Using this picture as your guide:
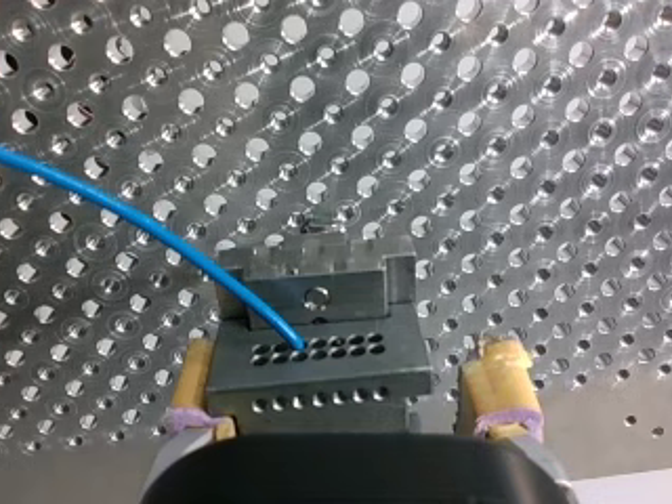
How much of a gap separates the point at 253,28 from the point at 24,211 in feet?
0.368

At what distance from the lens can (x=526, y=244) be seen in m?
0.261

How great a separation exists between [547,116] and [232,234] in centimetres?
12.9

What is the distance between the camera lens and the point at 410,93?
231 millimetres

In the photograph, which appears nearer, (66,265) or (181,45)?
(181,45)

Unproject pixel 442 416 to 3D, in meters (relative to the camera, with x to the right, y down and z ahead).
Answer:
(0.049, 0.076, 0.290)

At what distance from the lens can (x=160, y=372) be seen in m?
0.282

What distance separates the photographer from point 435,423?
0.291 metres

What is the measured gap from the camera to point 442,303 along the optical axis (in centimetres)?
27.2

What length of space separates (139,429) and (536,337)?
0.188 metres

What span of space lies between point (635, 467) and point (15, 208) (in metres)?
0.316

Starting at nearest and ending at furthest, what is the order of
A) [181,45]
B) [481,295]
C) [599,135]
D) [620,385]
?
[181,45]
[599,135]
[481,295]
[620,385]

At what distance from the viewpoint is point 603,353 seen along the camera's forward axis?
290mm

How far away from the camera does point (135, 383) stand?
28.5 centimetres

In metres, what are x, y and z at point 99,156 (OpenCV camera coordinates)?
(-0.087, -0.035, 0.237)

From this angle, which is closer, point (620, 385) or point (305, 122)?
point (305, 122)

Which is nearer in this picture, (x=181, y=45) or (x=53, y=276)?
(x=181, y=45)

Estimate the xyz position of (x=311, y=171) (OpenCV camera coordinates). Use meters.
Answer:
(-0.009, -0.031, 0.242)

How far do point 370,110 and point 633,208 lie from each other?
0.116 m

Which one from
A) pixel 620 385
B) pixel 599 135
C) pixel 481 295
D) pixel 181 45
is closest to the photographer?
pixel 181 45

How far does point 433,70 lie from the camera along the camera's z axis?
227mm

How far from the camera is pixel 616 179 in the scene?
9.83 inches

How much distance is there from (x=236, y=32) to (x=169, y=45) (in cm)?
2.3
